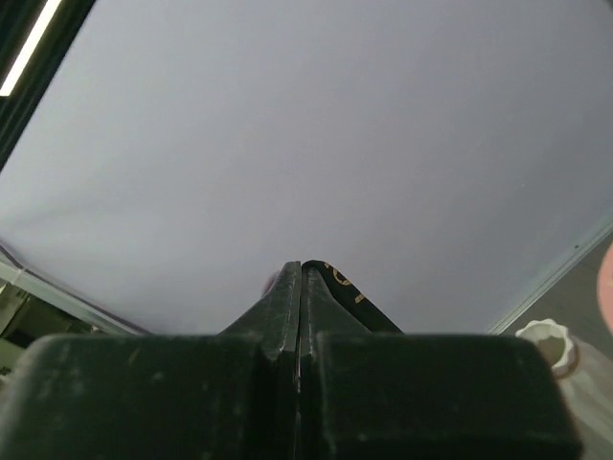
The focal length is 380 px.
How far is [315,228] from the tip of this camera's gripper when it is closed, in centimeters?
56.9

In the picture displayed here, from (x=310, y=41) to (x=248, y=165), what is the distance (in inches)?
8.92

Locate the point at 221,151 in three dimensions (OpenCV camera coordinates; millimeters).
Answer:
(-150, -135, 650)

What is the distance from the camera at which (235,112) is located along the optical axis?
2.059 ft

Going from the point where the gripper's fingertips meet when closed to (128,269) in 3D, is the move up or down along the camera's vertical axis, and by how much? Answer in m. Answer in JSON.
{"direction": "down", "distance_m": 0.060}

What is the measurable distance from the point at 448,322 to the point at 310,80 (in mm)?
582

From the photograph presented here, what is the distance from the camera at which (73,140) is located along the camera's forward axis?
0.623m

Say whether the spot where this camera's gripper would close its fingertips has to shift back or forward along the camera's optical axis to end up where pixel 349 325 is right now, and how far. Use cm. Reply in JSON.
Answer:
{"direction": "back", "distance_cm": 6.3}

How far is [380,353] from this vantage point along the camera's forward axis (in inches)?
1.30

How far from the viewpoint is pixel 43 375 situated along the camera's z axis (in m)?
0.032

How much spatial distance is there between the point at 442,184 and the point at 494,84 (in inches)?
7.51

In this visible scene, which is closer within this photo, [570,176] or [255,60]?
[255,60]

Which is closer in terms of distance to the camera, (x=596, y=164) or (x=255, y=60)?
(x=255, y=60)

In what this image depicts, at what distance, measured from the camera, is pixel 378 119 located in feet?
2.135

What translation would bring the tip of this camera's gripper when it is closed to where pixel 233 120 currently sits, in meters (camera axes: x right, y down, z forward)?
(-0.123, -0.202, 0.483)

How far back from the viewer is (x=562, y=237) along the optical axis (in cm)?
76.8

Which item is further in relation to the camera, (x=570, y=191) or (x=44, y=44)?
(x=570, y=191)

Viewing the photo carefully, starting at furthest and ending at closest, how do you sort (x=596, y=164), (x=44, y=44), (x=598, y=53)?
(x=596, y=164) → (x=598, y=53) → (x=44, y=44)

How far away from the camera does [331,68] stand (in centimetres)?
61.4

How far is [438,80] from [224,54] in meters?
0.358

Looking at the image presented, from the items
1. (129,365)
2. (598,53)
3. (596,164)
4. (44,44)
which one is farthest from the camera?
(596,164)

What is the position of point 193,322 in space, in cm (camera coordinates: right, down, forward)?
(-23.6, 19.2, 77.4)

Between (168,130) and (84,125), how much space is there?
5.29 inches

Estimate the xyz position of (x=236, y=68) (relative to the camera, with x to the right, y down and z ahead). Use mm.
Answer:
(-116, -259, 602)

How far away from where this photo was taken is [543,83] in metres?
0.651

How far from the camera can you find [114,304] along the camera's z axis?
74.6cm

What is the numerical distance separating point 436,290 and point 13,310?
3987mm
